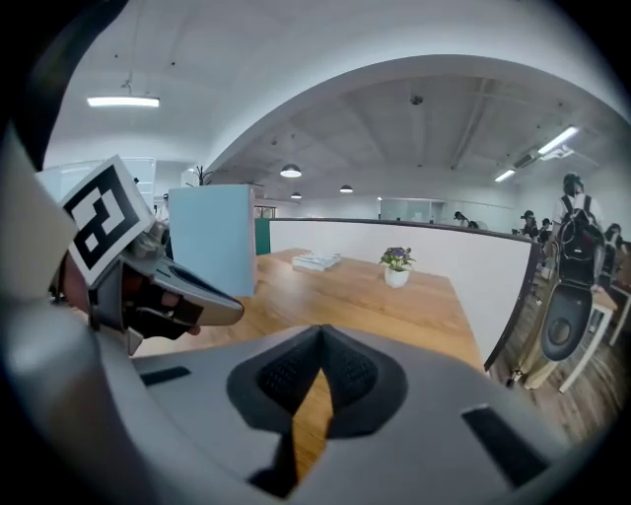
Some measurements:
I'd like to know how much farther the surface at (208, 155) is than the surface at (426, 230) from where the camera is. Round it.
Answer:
180 centimeters.
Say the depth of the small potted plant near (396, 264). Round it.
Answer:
49 centimeters.
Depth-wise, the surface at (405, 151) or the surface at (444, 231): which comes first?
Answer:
The surface at (444, 231).
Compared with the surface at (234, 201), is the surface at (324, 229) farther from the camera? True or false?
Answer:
True.
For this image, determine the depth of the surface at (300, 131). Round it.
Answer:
337 centimeters.
